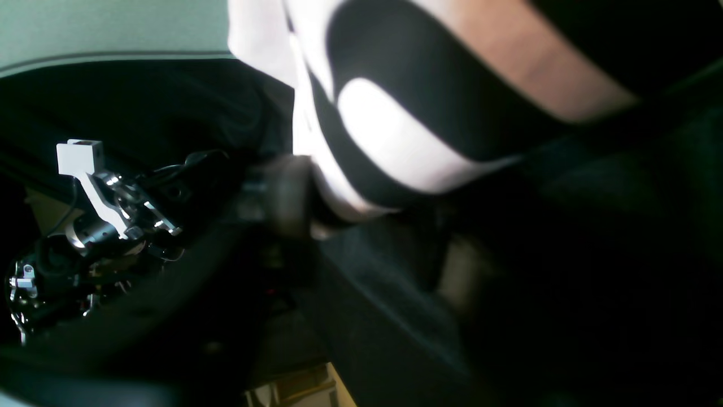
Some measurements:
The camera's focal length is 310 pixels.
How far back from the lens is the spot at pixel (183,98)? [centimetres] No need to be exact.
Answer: 43
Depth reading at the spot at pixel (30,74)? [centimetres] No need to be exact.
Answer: 35
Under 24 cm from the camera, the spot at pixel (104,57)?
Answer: No
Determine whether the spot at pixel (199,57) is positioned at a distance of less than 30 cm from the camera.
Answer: No
